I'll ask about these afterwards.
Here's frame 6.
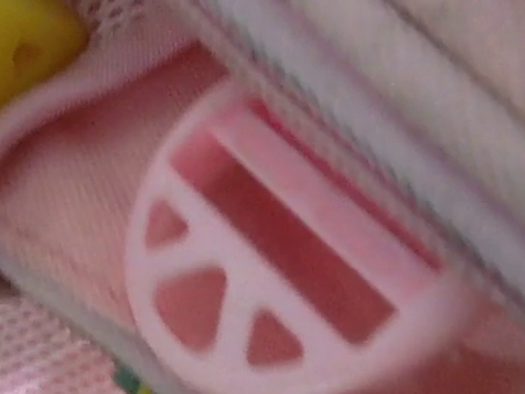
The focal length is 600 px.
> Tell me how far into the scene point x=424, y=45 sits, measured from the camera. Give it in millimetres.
57 millimetres.
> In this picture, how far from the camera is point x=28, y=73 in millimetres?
74 millimetres.
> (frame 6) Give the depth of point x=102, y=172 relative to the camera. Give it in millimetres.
71 millimetres.
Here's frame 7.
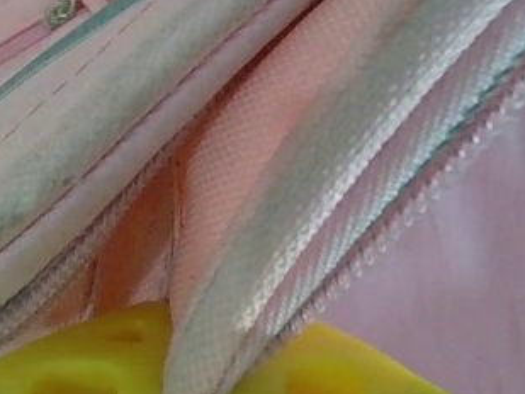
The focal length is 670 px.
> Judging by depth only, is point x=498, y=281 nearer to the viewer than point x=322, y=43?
No.
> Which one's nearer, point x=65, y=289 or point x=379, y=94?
Point x=379, y=94.
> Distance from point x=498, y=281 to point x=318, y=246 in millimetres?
211 millimetres.
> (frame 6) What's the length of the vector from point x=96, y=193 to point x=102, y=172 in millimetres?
3 millimetres.
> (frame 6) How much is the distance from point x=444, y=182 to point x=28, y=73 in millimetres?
51 millimetres.
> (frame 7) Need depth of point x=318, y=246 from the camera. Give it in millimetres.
66 millimetres.
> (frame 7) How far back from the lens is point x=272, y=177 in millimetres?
70 millimetres.
